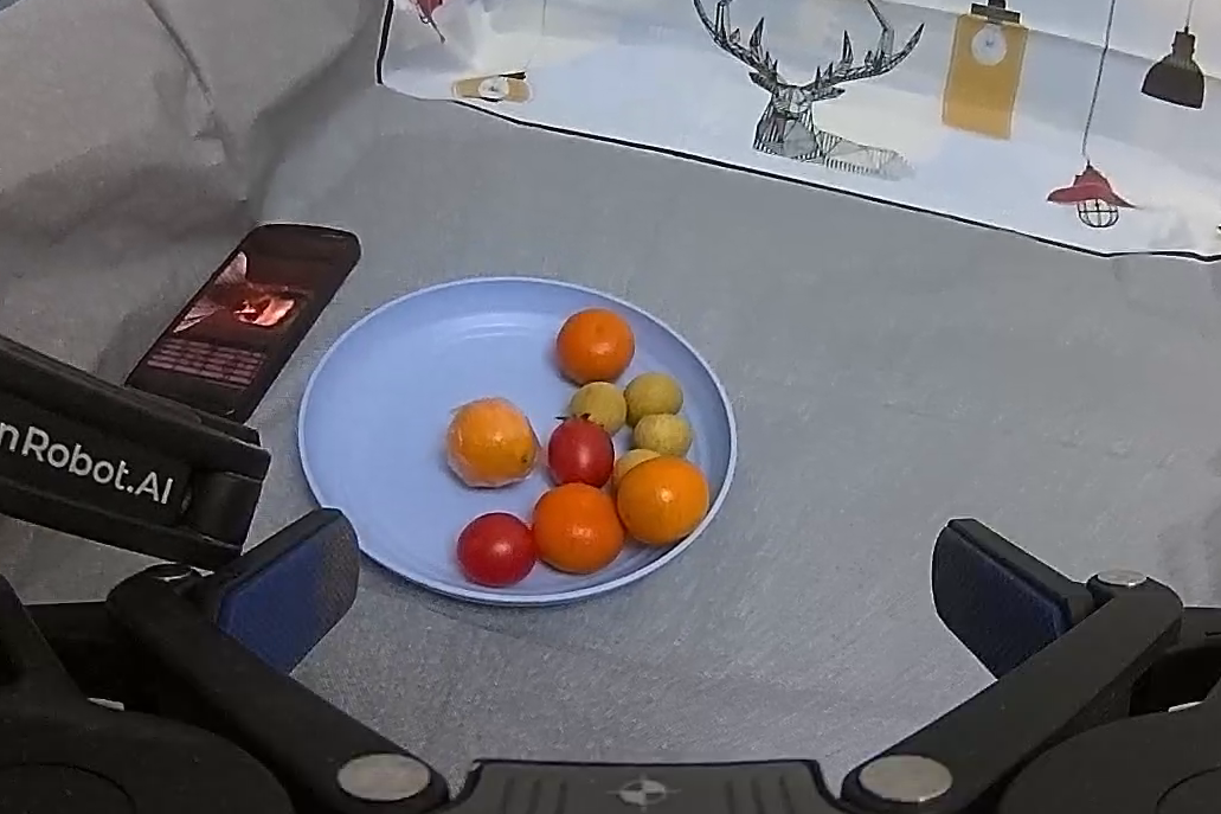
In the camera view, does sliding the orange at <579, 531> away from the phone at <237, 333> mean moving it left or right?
right
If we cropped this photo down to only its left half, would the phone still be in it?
yes
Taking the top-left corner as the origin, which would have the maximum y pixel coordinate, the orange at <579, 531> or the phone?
the orange
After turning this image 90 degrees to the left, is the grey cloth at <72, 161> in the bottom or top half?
bottom
